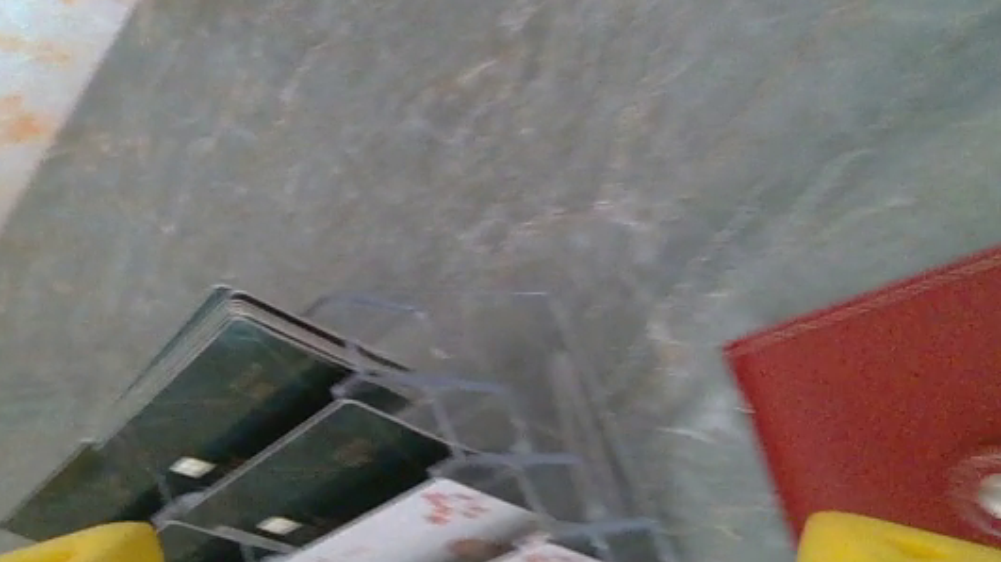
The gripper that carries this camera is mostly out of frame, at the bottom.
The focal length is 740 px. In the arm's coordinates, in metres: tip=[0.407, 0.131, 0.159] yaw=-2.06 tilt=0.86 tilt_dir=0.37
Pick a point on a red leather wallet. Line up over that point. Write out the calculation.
Red leather wallet: at (911, 402)
Spot straight below the gripper: (806, 433)
Gap right in the image ≈ 0.023 m
Gap up in the image ≈ 0.009 m
Image right, in the arm's axes = (cos(yaw), sin(yaw)) = (cos(-2.06), sin(-2.06)) = (-0.470, -0.883)
Image up, in the arm's axes = (-sin(yaw), cos(yaw)) = (0.883, -0.470)
Move = gap right × image right + gap up × image up = 0.023 × (-0.470, -0.883) + 0.009 × (0.883, -0.470) = (-0.003, -0.025) m
Goal = tip + move = (0.407, 0.131) + (-0.003, -0.025) = (0.404, 0.106) m
Distance to move = √((-0.003)² + (-0.025)²) = 0.025 m
Lined up before the move (within 0.02 m)? 0.025 ≥ 0.02, so no
